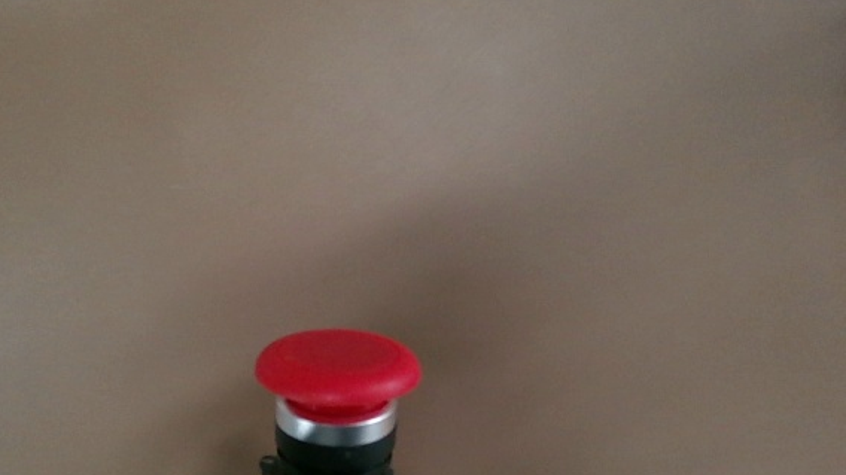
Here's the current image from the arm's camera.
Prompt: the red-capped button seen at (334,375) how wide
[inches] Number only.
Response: 1.6

